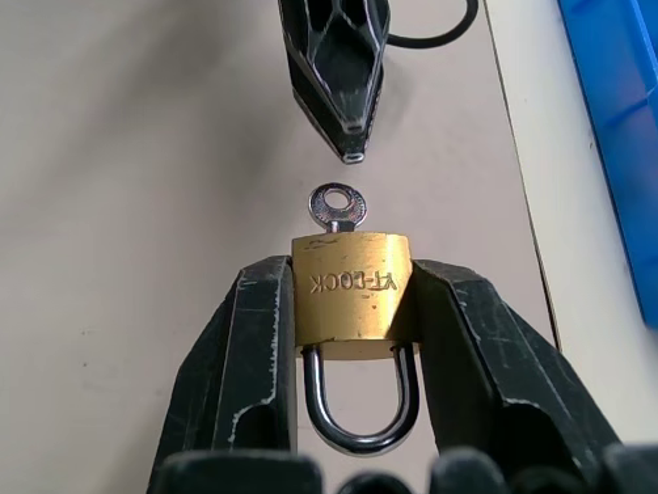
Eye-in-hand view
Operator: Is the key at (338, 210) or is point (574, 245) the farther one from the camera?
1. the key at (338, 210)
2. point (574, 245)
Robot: 2. point (574, 245)
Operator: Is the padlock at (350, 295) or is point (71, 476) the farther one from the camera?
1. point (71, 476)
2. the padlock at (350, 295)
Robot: 1. point (71, 476)
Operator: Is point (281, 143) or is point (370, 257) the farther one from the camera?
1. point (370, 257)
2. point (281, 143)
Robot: 2. point (281, 143)
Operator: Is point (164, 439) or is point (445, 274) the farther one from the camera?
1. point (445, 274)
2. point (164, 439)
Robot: 1. point (445, 274)
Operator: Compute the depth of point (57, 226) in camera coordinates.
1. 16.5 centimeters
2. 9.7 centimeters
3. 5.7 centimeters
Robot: 1. 16.5 centimeters
